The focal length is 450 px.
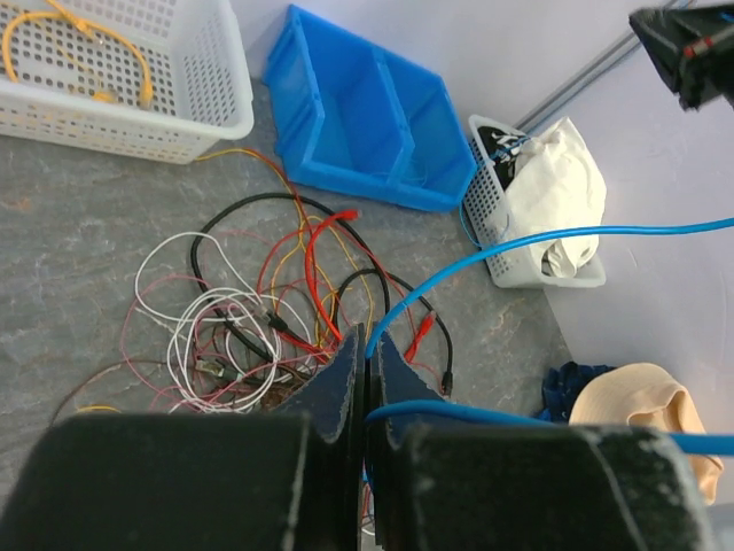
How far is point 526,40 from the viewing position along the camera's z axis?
0.781 metres

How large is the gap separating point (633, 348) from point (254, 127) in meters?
0.753

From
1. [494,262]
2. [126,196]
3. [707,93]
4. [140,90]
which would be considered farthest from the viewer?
[494,262]

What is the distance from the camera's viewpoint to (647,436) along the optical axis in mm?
33

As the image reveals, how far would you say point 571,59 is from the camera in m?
0.848

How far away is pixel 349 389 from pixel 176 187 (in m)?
0.488

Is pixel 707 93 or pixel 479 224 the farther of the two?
pixel 479 224

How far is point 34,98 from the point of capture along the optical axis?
1.136 ft

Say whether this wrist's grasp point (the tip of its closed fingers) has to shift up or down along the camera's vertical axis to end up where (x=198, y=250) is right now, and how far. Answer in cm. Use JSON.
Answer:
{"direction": "up", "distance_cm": 4.7}

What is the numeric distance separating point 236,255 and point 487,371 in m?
0.416

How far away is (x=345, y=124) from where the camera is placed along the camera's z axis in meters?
0.733

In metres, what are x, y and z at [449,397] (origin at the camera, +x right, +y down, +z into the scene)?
(0.104, 0.166, 0.619)

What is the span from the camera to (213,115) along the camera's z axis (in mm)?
507

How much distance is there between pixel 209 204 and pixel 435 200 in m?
0.354

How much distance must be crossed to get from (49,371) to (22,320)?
0.048 metres

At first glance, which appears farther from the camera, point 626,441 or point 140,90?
point 140,90

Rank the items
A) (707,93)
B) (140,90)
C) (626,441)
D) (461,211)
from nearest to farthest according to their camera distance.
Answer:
(626,441) < (707,93) < (140,90) < (461,211)

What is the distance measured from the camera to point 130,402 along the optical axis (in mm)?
388

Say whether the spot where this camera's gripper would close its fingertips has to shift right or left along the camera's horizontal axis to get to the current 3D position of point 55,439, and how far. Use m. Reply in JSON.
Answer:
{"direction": "left", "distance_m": 0.022}

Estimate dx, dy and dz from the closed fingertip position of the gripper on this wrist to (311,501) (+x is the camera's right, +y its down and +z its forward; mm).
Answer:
(-4, 3, -106)

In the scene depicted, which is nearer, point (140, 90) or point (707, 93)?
point (707, 93)

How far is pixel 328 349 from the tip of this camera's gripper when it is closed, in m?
0.391

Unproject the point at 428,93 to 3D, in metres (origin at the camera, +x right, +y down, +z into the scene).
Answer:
(0.098, -0.328, 0.800)

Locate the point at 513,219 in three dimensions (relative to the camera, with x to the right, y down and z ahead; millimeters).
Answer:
(238, -98, 765)

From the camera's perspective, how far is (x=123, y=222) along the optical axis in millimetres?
454

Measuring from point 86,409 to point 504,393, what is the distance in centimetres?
55.2

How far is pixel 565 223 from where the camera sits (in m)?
0.792
